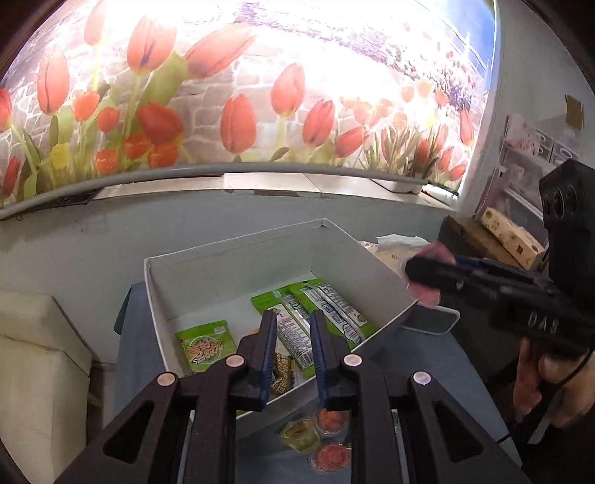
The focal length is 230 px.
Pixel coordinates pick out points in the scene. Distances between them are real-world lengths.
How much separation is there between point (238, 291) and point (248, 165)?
0.212 m

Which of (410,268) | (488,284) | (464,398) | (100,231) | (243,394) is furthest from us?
(100,231)

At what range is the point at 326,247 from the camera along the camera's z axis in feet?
1.284

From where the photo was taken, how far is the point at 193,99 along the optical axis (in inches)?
10.32

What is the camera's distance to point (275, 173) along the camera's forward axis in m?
0.503

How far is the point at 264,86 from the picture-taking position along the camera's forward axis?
0.944ft

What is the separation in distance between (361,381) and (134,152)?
0.402 metres

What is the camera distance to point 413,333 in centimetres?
35.6

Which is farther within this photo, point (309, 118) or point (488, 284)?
point (309, 118)

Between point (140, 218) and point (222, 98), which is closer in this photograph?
point (222, 98)

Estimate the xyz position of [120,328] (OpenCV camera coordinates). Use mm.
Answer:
(-427, 175, 425)

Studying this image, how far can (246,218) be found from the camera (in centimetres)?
44.5

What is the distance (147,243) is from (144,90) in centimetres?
30.0

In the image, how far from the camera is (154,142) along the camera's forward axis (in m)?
0.278

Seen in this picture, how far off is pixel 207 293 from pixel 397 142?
50.2cm

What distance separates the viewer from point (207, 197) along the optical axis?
396 millimetres

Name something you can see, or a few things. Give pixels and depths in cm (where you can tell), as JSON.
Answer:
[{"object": "white cushion", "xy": [37, 353]}, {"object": "open white box", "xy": [231, 245], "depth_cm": 29.6}, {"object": "cluttered shelf", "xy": [513, 234]}, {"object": "yellow cup", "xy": [299, 433], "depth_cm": 18.7}]

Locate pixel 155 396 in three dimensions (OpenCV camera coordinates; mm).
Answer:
(-45, 45, 54)
